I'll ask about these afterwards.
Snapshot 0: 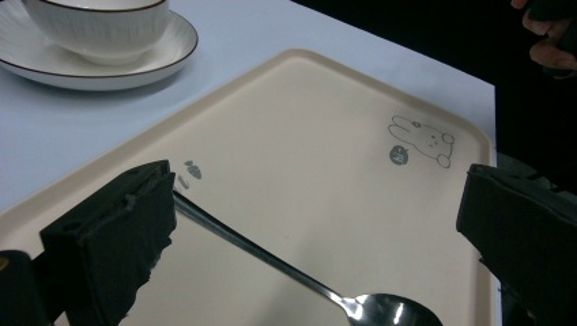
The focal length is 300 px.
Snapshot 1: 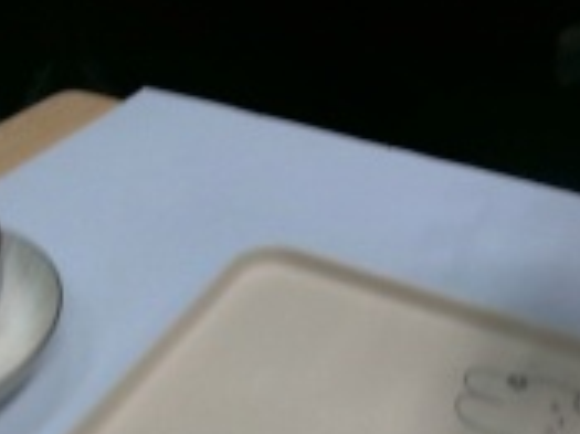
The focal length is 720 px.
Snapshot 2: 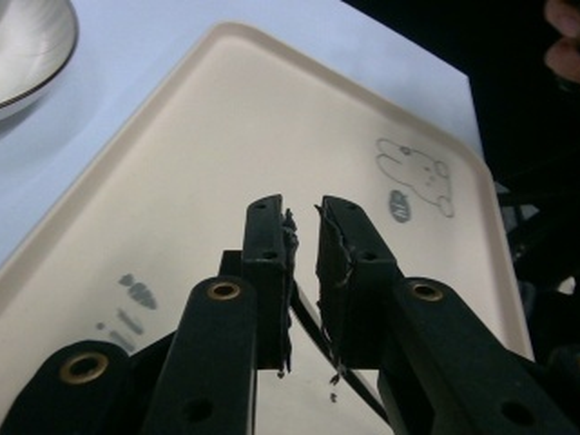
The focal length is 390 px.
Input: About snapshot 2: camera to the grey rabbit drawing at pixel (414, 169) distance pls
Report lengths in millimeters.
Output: 326 mm.
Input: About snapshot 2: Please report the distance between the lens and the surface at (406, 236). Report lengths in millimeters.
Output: 273 mm.
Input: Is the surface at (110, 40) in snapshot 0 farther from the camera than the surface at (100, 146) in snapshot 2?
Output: Yes.
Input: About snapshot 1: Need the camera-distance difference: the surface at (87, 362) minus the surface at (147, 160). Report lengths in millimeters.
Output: -204 mm.
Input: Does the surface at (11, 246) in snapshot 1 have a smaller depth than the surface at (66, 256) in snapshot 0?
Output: No.
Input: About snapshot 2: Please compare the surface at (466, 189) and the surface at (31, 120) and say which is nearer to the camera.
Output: The surface at (31, 120).
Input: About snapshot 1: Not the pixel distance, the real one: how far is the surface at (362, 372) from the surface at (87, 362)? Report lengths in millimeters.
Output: 154 mm.
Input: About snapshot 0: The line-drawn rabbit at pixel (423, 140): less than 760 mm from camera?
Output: Yes.
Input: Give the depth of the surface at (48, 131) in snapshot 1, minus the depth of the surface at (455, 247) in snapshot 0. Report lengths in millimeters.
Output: 451 mm.
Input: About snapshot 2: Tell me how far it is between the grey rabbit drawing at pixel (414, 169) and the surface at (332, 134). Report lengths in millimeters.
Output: 75 mm.
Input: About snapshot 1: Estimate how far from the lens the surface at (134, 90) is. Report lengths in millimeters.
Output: 1642 mm.
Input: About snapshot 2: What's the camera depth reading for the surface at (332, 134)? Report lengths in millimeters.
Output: 306 mm.
